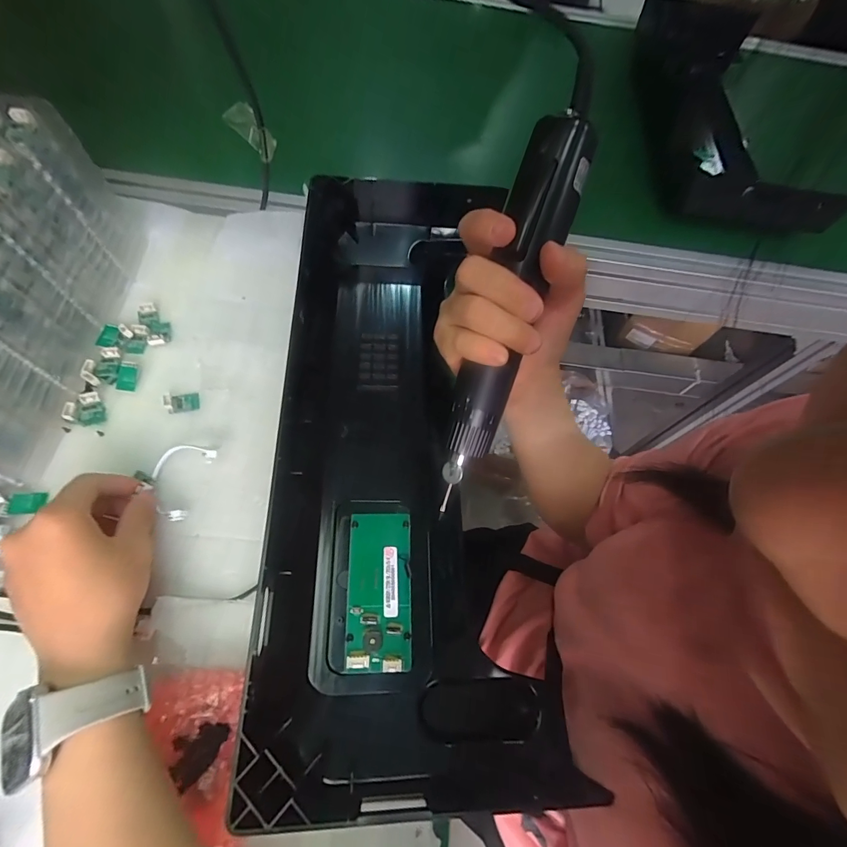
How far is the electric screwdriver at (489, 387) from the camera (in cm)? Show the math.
Edges: (584, 119), (441, 513)
Actual size across the line of sight ≈ 24.3 cm
Apparent size = sqrt((584 - 441)^2 + (513 - 119)^2) = 419 px
Focal length ≈ 410 px
Depth = focal length * actual size / apparent size = 410 * 24.3 / 419 = 23.8 cm
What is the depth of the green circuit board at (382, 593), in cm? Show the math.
Edges: (378, 513), (377, 673)
Actual size across the line of sight ≈ 12.0 cm
Apparent size = sqrt((378 - 377)^2 + (673 - 513)^2) = 160 px
Depth = focal length * actual size / apparent size = 410 * 12.0 / 160 = 30.8 cm
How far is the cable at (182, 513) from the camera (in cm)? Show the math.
Edges: (204, 447), (167, 520)
Actual size across the line of sight ≈ 6.5 cm
Apparent size = sqrt((204 - 167)^2 + (520 - 447)^2) = 82 px
Depth = focal length * actual size / apparent size = 410 * 6.5 / 82 = 32.5 cm
